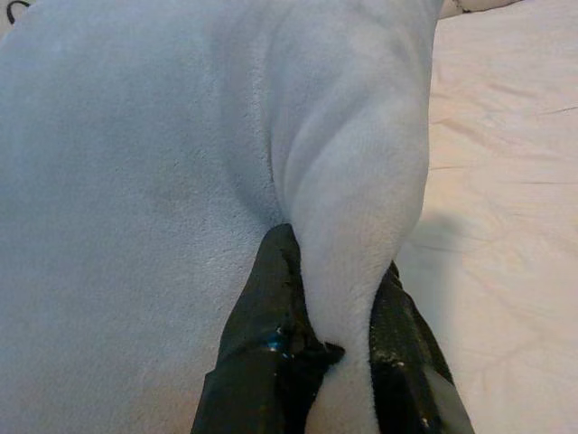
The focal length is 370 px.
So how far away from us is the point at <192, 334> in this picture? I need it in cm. approximately 9.4 centimeters
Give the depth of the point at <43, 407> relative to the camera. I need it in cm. approximately 9.3 centimeters
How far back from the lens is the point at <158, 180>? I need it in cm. approximately 10.8 centimeters
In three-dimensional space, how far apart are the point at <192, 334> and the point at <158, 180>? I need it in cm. approximately 4.5 centimeters
